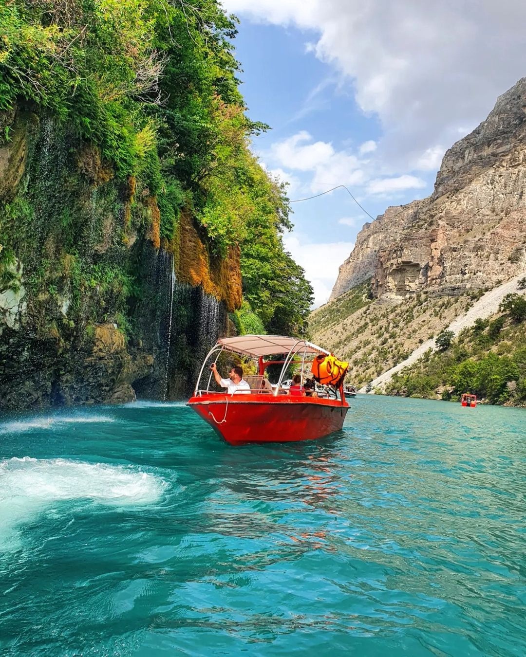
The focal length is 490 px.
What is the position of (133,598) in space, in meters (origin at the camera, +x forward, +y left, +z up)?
(3.70, 0.97, -2.03)

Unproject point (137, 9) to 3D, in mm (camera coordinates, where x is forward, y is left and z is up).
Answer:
(13242, 3366, 8555)

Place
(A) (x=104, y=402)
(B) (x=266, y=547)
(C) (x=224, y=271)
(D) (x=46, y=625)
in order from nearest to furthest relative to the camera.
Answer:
(D) (x=46, y=625) < (B) (x=266, y=547) < (A) (x=104, y=402) < (C) (x=224, y=271)

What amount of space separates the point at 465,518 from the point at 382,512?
108 cm

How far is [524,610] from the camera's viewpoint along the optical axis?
3.86m

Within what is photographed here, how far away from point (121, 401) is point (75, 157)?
915cm

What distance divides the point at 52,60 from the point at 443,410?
114ft

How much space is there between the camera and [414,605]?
387 cm

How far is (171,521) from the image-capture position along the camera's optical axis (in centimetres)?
552

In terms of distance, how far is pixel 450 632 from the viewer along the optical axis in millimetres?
3488

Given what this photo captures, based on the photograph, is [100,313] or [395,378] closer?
[100,313]

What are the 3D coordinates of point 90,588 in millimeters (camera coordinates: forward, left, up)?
(3785, 1321, -1997)

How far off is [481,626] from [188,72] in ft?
70.6

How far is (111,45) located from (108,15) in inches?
32.9

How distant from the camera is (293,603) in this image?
12.5 feet

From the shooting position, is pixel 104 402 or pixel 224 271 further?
pixel 224 271

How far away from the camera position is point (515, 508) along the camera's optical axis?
23.2ft

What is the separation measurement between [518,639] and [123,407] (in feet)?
51.3

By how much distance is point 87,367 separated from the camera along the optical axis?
15.4 metres

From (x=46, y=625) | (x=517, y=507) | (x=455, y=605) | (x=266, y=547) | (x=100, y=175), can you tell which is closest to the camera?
(x=46, y=625)

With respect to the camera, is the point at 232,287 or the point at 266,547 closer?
the point at 266,547

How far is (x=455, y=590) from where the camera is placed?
4.18 metres

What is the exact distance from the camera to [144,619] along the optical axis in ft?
11.3
